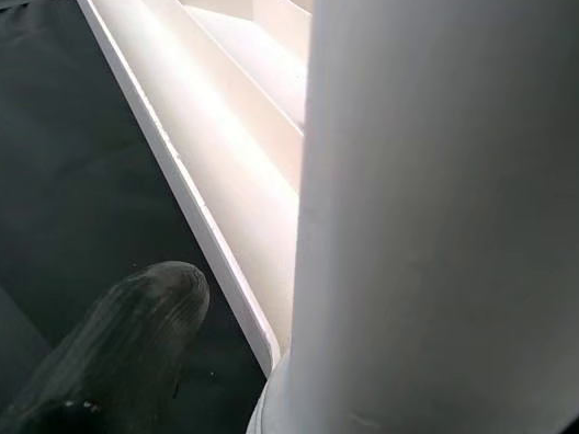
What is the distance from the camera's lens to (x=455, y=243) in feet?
0.227

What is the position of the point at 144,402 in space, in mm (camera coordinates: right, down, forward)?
(-21, 26, 62)

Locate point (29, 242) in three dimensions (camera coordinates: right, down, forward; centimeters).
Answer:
(-12.4, 1.2, 21.3)

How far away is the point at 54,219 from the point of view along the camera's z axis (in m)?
0.224

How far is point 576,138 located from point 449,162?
0.012 m

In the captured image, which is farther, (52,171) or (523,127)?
(52,171)

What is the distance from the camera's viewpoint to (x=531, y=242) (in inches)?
2.27

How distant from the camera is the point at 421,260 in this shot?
0.068 m

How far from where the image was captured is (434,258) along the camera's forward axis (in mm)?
71

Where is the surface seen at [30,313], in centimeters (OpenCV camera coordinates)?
(-10.7, 4.0, 18.4)

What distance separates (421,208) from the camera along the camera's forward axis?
0.053 m

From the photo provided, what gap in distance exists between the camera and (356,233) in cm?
6.4

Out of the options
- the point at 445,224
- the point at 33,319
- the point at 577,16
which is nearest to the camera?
the point at 577,16

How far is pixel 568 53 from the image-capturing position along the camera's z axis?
36mm

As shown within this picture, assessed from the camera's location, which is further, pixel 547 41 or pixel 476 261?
pixel 476 261

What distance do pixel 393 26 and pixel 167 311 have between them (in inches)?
2.12

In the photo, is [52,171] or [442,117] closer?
[442,117]

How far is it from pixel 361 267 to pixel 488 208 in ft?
0.072

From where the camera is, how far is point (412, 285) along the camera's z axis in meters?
0.073

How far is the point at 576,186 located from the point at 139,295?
0.064m

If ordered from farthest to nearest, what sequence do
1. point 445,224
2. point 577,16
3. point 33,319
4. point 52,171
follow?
point 52,171 > point 33,319 > point 445,224 > point 577,16
